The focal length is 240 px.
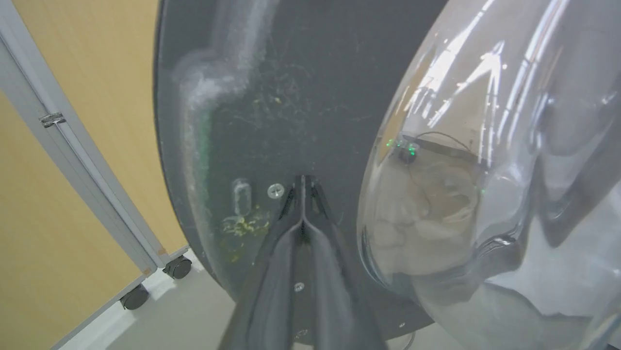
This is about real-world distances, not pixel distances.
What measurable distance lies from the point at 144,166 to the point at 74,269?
29.7cm

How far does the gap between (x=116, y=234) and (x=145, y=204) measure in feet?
0.325

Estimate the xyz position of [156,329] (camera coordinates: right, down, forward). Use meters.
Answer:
(-0.386, 0.405, 0.583)

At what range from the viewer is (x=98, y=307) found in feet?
1.915

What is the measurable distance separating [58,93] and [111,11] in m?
0.177

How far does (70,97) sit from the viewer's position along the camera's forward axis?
0.404 m

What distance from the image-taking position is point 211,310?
0.606 meters

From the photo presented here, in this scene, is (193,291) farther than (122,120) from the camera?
Yes

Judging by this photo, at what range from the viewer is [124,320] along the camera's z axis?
0.610 m

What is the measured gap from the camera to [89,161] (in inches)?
17.59

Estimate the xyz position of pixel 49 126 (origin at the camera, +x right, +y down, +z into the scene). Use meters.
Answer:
(-0.476, -0.081, 0.410)

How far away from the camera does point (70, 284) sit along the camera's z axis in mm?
522

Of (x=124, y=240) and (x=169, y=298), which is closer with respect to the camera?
(x=124, y=240)

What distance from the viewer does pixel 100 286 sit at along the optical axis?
0.563 metres

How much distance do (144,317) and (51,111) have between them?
0.546 m

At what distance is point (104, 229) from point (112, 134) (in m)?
0.224

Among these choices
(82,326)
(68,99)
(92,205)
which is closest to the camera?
(68,99)

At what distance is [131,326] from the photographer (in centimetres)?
59.4

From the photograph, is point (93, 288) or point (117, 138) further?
point (93, 288)

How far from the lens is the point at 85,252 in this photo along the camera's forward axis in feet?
1.684

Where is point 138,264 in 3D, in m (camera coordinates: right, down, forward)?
(-0.434, 0.242, 0.592)

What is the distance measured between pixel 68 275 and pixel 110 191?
9.47 inches

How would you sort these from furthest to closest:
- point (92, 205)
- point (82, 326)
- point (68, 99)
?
point (82, 326)
point (92, 205)
point (68, 99)
